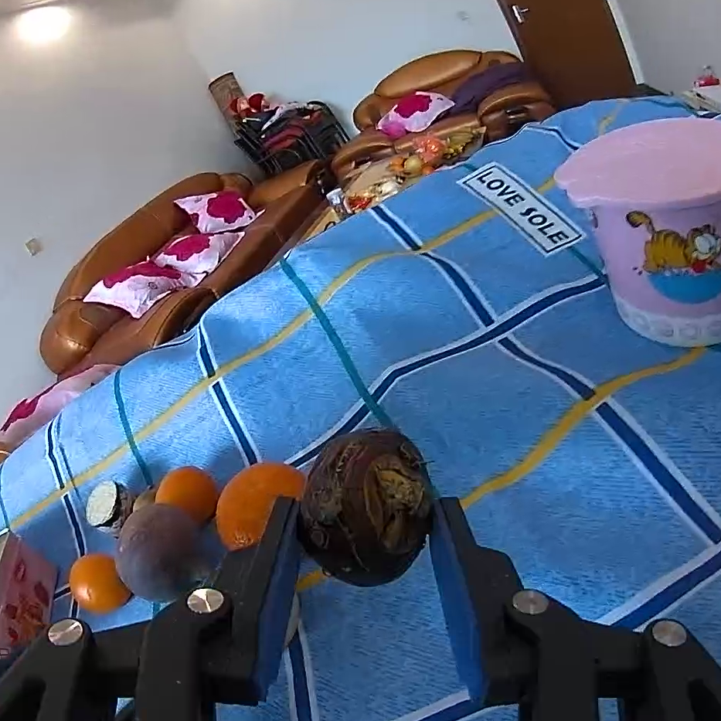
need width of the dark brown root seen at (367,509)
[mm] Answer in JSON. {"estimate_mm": 32}
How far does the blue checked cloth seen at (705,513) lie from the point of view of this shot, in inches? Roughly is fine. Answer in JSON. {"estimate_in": 5}
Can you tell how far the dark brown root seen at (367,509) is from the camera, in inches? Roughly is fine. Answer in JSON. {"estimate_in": 4}
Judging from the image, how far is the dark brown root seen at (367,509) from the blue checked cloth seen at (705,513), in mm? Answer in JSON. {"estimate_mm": 121}
